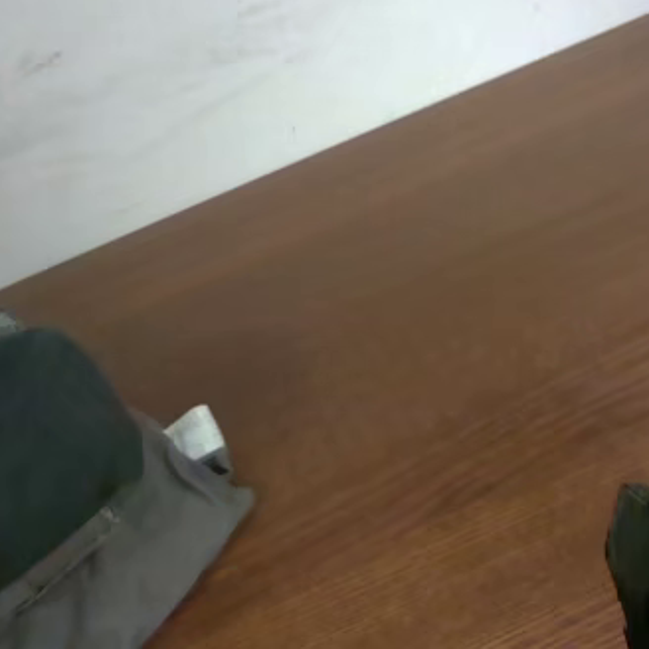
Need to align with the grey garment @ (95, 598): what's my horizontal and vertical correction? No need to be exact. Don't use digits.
eight centimetres left and fifteen centimetres down
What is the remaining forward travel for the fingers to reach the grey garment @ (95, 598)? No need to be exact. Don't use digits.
eleven centimetres
